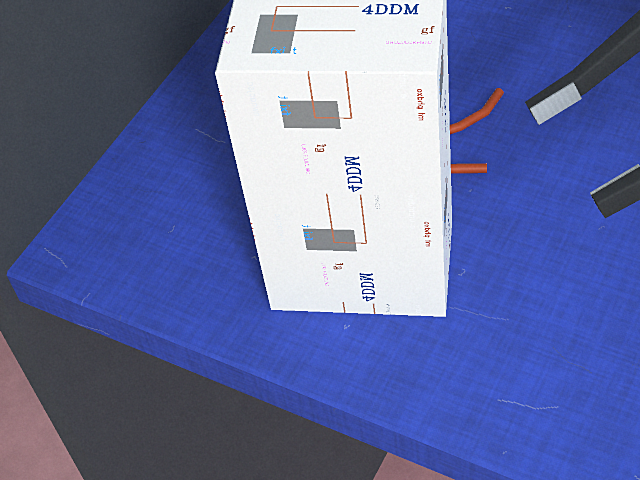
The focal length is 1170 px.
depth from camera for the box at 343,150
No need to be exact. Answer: 54 centimetres
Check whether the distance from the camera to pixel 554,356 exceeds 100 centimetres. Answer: No
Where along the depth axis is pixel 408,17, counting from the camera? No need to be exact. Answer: 52 centimetres
